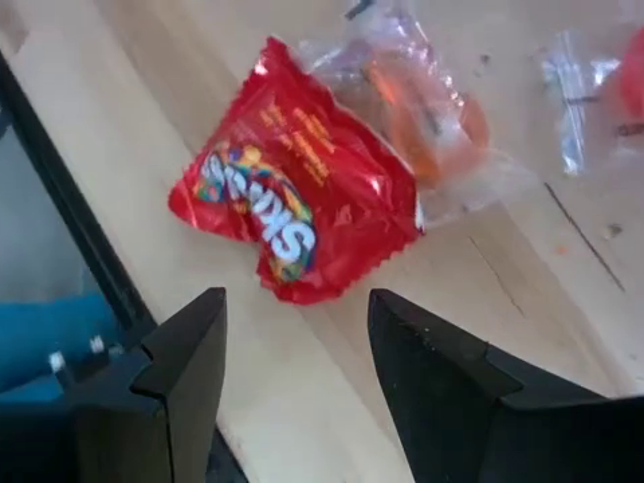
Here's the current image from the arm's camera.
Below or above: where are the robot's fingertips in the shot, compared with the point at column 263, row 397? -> Above.
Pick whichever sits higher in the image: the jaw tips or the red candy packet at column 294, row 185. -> The red candy packet at column 294, row 185.
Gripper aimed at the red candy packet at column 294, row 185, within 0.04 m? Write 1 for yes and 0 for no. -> 1
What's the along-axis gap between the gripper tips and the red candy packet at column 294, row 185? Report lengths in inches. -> 1.3 in.
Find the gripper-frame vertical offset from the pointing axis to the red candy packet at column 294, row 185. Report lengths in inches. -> Up: 1.0 in.
